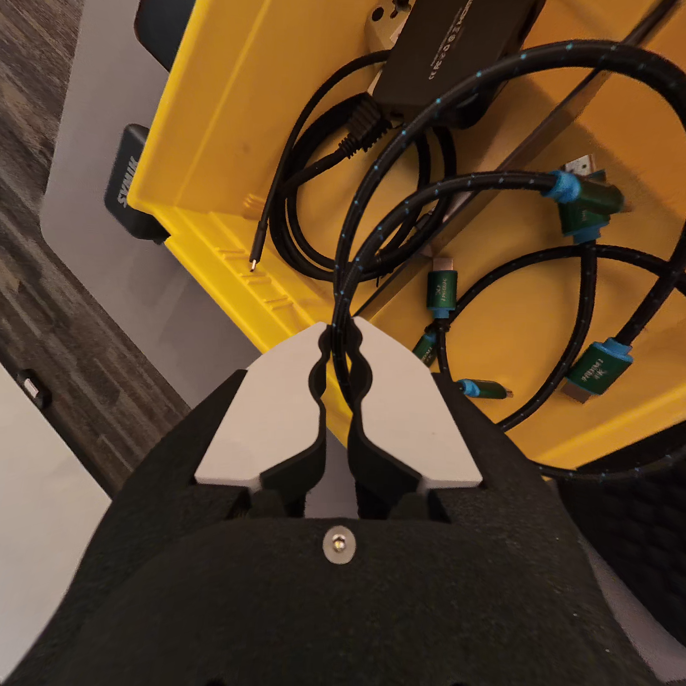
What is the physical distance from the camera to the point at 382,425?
7.6 centimetres

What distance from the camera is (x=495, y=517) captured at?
2.26 inches

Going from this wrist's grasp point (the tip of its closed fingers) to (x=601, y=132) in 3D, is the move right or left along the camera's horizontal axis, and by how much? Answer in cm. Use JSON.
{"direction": "right", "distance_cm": 14.4}

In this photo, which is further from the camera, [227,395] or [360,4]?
[360,4]

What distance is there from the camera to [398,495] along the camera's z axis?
0.068 m

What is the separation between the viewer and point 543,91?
0.538ft

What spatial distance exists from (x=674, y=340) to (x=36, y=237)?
2.479 m

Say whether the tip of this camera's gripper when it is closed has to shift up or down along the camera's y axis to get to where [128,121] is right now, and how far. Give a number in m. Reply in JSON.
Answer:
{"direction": "up", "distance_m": 0.207}

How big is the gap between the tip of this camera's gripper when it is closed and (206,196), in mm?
142

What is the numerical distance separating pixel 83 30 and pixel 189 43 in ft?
0.896

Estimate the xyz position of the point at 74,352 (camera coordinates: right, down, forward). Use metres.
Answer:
(-1.647, 0.056, 1.768)

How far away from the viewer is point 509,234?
0.187 m

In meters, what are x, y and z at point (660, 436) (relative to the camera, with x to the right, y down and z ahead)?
(0.193, 0.057, 0.175)

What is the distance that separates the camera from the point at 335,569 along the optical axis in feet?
0.153

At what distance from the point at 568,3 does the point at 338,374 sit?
0.187 meters

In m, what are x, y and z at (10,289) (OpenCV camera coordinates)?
(-2.172, -0.346, 1.879)

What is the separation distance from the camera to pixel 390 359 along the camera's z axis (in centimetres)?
10.1

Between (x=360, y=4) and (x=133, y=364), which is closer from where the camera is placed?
(x=360, y=4)

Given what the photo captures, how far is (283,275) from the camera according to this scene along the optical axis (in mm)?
217

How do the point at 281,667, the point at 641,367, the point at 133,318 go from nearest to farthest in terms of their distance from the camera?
the point at 281,667 → the point at 641,367 → the point at 133,318

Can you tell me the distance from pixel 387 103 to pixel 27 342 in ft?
9.322

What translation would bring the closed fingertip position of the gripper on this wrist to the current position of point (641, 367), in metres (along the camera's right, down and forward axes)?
(0.171, 0.023, 0.020)

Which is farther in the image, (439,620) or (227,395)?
(227,395)

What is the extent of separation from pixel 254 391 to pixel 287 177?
0.192 m

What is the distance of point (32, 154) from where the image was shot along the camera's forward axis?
145.1 cm

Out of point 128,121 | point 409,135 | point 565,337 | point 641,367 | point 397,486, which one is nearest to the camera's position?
point 397,486

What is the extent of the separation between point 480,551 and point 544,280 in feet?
0.623
